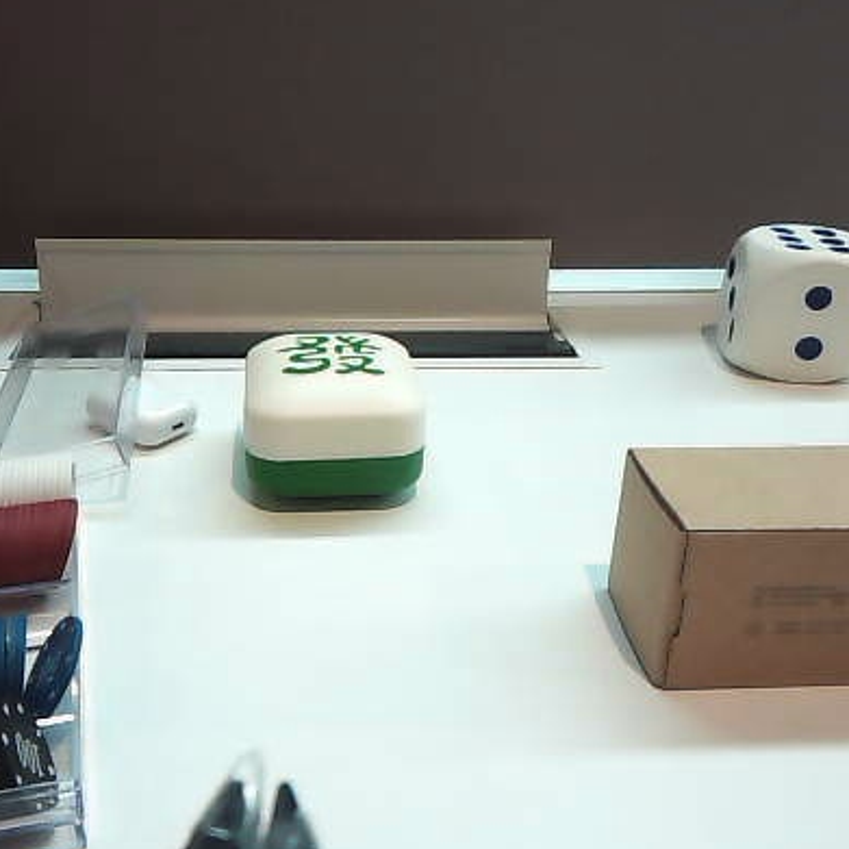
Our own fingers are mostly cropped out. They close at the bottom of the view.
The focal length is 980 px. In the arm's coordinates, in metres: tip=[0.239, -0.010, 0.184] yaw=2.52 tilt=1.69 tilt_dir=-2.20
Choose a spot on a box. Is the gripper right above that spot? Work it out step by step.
Box: pixel (824, 563)
Going straight down, the gripper lands: below the image
Offset right in the image ≈ 0.167 m
Offset up in the image ≈ 0.227 m
Image right, in the arm's axes = (cos(yaw), sin(yaw)) = (cos(2.52), sin(2.52)) = (-0.813, 0.582)
Image up, in the arm's axes = (-sin(yaw), cos(yaw)) = (-0.582, -0.813)
Move = offset right * image right + offset up * image up = 0.167 * (-0.813, 0.582) + 0.227 * (-0.582, -0.813) = (-0.268, -0.087) m
Goal = tip + move = (0.239, -0.010) + (-0.268, -0.087) = (-0.029, -0.097) m
Length of the move = sqrt((-0.268)^2 + (-0.087)^2) = 0.282 m
Lined up (within 0.02 m)? 0.282 >= 0.02, so no
